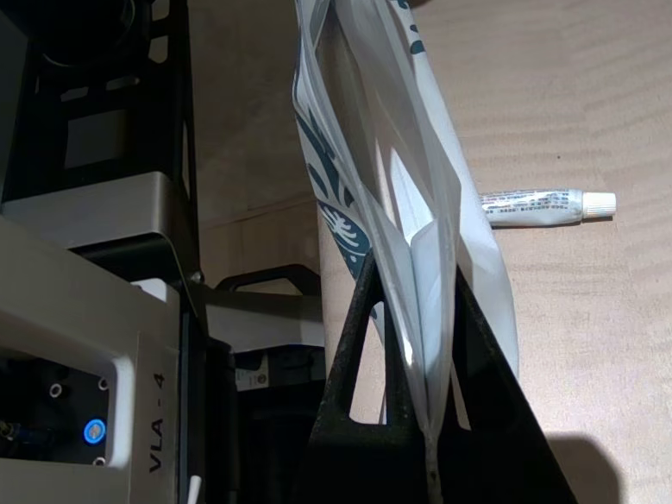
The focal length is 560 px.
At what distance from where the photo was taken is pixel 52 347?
11.46 inches

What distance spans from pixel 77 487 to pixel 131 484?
4.6 cm

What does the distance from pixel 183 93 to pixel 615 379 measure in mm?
401

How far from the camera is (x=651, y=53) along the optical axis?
241mm

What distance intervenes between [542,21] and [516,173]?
8.3 centimetres

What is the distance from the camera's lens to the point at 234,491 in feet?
1.50

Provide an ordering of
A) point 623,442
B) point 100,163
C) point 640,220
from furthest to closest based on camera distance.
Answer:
point 100,163, point 640,220, point 623,442

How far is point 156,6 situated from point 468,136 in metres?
0.38

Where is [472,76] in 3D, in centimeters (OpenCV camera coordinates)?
(6.5, -8.3, 26.4)

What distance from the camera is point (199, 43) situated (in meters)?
1.52

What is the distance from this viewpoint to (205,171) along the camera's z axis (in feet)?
4.37

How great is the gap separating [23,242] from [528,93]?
24.2 centimetres

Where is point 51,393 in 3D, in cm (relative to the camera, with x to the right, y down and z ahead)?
(-20.0, 10.0, 39.7)

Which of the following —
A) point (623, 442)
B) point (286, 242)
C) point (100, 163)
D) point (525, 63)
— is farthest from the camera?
point (286, 242)

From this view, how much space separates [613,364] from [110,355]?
10.25 inches

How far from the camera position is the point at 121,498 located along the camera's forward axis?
0.974 feet

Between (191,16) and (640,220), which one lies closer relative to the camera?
(640,220)

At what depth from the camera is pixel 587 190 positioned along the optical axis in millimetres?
226

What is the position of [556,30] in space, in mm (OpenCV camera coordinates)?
(104, -104, 260)

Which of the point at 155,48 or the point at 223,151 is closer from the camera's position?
the point at 155,48

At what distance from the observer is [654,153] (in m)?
0.22

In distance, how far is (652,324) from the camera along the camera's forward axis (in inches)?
7.82

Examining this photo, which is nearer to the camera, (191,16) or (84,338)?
(84,338)
